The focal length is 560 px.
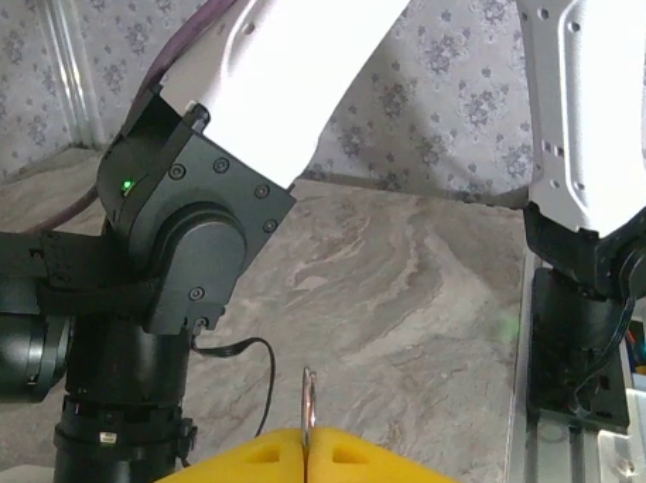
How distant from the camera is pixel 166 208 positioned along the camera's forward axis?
0.212m

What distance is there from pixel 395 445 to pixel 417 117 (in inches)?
19.51

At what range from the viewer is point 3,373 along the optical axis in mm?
207

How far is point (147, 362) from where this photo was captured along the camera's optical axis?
0.763 feet

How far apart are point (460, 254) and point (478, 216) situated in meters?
0.095

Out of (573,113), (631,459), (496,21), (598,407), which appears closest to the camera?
(573,113)

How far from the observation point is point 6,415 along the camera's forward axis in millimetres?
417

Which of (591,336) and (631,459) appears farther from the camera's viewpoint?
(591,336)

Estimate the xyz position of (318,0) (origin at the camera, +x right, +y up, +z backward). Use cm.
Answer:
(-0.2, 9.1, -21.1)

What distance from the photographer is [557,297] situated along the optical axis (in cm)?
45.3

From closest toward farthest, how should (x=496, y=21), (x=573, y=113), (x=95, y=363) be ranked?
(x=95, y=363), (x=573, y=113), (x=496, y=21)

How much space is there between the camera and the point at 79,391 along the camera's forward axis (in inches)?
9.04

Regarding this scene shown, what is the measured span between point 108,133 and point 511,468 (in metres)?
0.846

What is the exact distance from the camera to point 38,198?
0.737 metres

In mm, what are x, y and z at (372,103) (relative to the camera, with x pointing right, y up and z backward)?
(68, 192, -784)

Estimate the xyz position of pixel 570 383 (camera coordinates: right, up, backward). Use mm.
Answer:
(192, -111, -436)

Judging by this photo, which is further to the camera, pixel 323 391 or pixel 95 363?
pixel 323 391

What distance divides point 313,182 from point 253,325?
306 mm

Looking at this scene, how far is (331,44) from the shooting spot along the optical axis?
0.722 feet

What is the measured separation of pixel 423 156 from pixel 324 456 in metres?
0.748

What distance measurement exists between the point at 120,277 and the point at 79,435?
0.229 feet

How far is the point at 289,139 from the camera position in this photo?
0.744 feet

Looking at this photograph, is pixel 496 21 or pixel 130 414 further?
pixel 496 21
